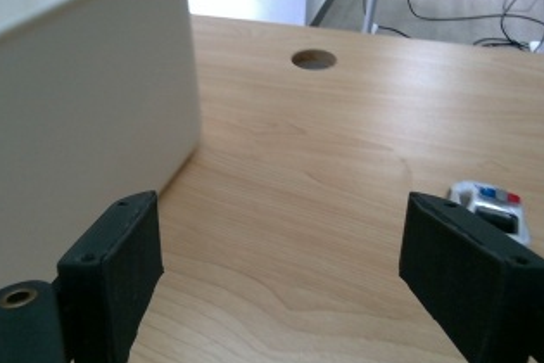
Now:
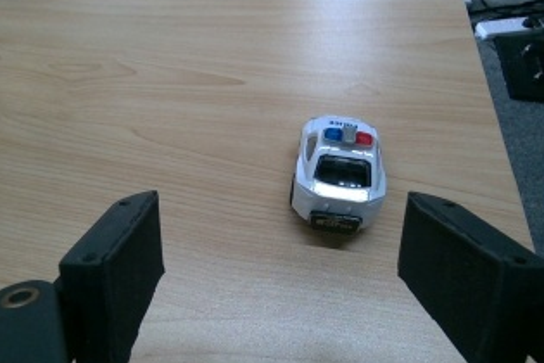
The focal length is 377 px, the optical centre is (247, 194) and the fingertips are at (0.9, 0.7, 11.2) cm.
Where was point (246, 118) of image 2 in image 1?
[396, 176]
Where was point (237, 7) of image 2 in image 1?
[381, 92]
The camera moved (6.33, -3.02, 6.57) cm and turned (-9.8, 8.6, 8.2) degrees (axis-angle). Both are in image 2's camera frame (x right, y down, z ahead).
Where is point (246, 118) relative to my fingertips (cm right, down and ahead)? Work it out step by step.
In image 1: (396, 176)
Lens distortion: small
Corrected for the turn = (396, 176) rotated by (9.8, -8.6, -8.2) degrees = (328, 96)
Disparity in x = 328 - 246 = 82 px
Pixels from centre = 328 - 247 = 81 px
Depth = (focal length * move right - pixels from centre * move ahead) / disparity = (377 * 6.33 - 81 * 6.57) / 82 = (2386.41 - 532.17) / 82 = 1854.24 / 82 = 22.6 cm
Right of the camera = (x - centre x) * depth / focal length = (246 - 247) * 22.6 / 377 = -0.1 cm
Down from the camera = (y - centre y) * depth / focal length = (118 - 194) * 22.6 / 377 = -4.6 cm
From the fingertips = (right, down, depth) - fingertips = (-0.1, -4.6, 22.6) - (0.9, 0.7, 11.2) = (-1.0, -5.3, 11.4) cm
Between the fingers? no
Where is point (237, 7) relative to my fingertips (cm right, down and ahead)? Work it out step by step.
In image 1: (381, 92)
Lens distortion: small
Corrected for the turn = (381, 92) rotated by (9.8, -8.6, -8.2) degrees = (306, 9)
Disparity in x = 306 - 237 = 69 px
Pixels from centre = 306 - 247 = 59 px
Depth = (focal length * move right - pixels from centre * move ahead) / disparity = (377 * 6.33 - 59 * 6.57) / 69 = (2386.41 - 387.63) / 69 = 1998.78 / 69 = 29.0 cm
Right of the camera = (x - centre x) * depth / focal length = (237 - 247) * 29.0 / 377 = -0.8 cm
Down from the camera = (y - centre y) * depth / focal length = (7 - 194) * 29.0 / 377 = -14.4 cm
From the fingertips = (right, down, depth) - fingertips = (-0.8, -14.4, 29.0) - (0.9, 0.7, 11.2) = (-1.7, -15.1, 17.8) cm
Between the fingers? no
